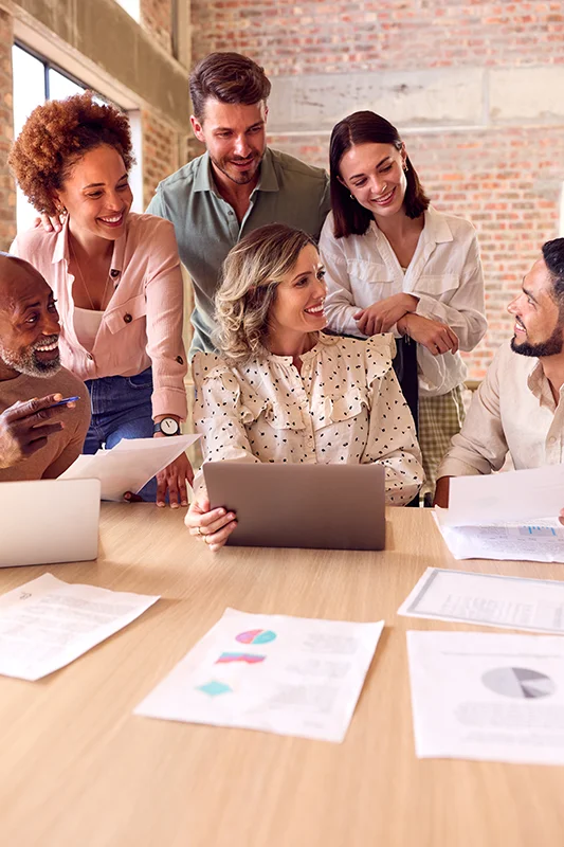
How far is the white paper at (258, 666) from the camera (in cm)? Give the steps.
Opposite edges: (149, 694), (351, 721)
Actual span ≈ 24.4 cm
Apparent span = sqrt((351 - 149)^2 + (721 - 694)^2) = 204 px
Focal length ≈ 830 px
Depth = focal length * actual span / apparent span = 830 * 24.4 / 204 = 99.3 cm
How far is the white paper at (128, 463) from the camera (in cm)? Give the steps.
Opposite edges: (66, 479), (188, 434)
Actual span ≈ 26.3 cm
Apparent span = sqrt((188 - 66)^2 + (479 - 434)^2) = 130 px
Depth = focal length * actual span / apparent span = 830 * 26.3 / 130 = 167.9 cm
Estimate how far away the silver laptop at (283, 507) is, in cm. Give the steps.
Opposite edges: (209, 504), (386, 508)
Actual span ≈ 32.8 cm
Apparent span = sqrt((386 - 209)^2 + (508 - 504)^2) = 177 px
Depth = focal length * actual span / apparent span = 830 * 32.8 / 177 = 153.8 cm
